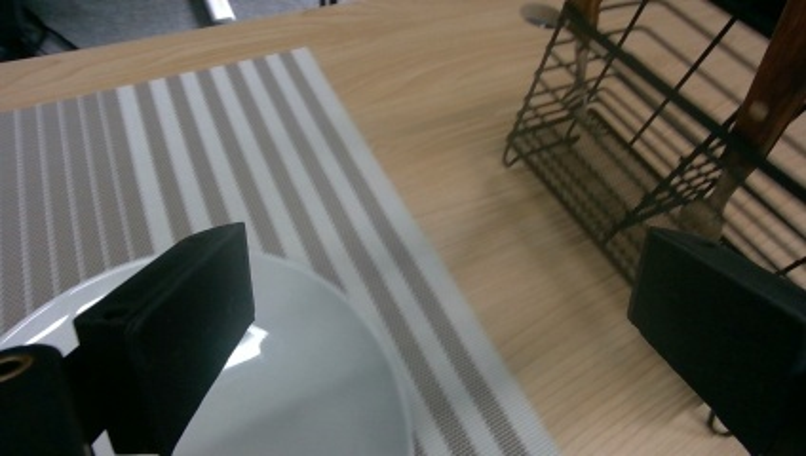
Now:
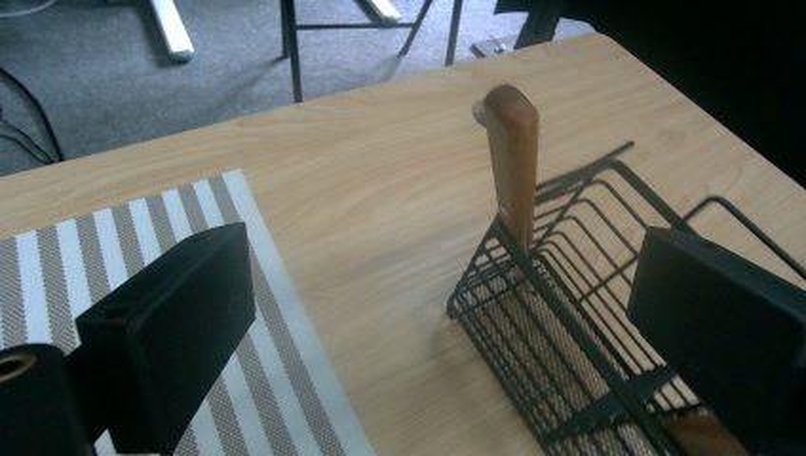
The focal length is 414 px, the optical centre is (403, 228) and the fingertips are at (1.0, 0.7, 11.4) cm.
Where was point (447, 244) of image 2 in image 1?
[500, 112]
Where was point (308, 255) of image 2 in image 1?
[373, 113]
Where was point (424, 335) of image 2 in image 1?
[482, 178]
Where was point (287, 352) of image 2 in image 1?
[357, 183]
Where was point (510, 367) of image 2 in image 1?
[577, 200]
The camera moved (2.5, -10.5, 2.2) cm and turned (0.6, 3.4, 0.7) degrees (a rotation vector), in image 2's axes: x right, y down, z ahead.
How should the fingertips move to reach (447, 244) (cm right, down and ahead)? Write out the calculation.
Same point in image 1: (500, 112)
Lens distortion: small
Without the rotation = (500, 112) rotated by (-0.6, -3.4, -0.7) degrees = (473, 117)
Disparity in y = 117 − 244 = -127 px
Pixels from centre = 117 − 228 = -111 px
Depth = (focal length × move down − pixels from centre × move ahead) / disparity = (414 × (-10.5) − (-111) × 2.2) / (-127) = (-4347 − (-244.2)) / (-127) = -4102.8 / (-127) = 32.3 cm
Right of the camera = (x − centre x) × depth / focal length = (447 − 403) × 32.3 / 414 = 3.4 cm
Down from the camera = (y − centre y) × depth / focal length = (244 − 228) × 32.3 / 414 = 1.2 cm
Offset = (right, down, depth) − fingertips = (3.4, 1.2, 32.3) − (1.0, 0.7, 11.4) = (2.4, 0.5, 20.9) cm
Would closing now pinch that exact spot? no
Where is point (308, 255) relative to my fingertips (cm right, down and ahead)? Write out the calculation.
Same point in image 1: (373, 113)
Lens distortion: small
Without the rotation = (373, 113) rotated by (-0.6, -3.4, -0.7) degrees = (347, 117)
Disparity in y = 117 − 255 = -138 px
Pixels from centre = 117 − 228 = -111 px
Depth = (focal length × move down − pixels from centre × move ahead) / disparity = (414 × (-10.5) − (-111) × 2.2) / (-138) = (-4347 − (-244.2)) / (-138) = -4102.8 / (-138) = 29.7 cm
Right of the camera = (x − centre x) × depth / focal length = (308 − 403) × 29.7 / 414 = -6.8 cm
Down from the camera = (y − centre y) × depth / focal length = (255 − 228) × 29.7 / 414 = 1.9 cm
Offset = (right, down, depth) − fingertips = (-6.8, 1.9, 29.7) − (1.0, 0.7, 11.4) = (-7.8, 1.2, 18.3) cm
Would closing now pinch that exact spot? no
